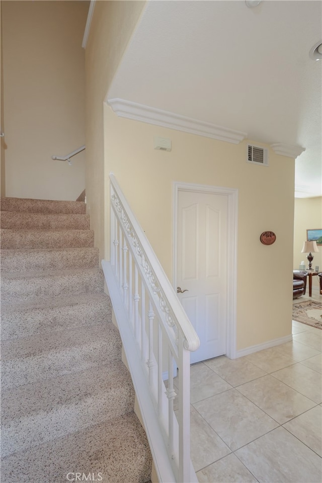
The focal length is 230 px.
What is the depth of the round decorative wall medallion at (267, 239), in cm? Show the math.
Endpoints: (259, 238), (276, 238)
Real size: about 22.5 cm
Size in pixels = 276 - 259 = 17 px
Depth = focal length * real size / size in pixels = 230 * 22.5 / 17 = 304.4 cm
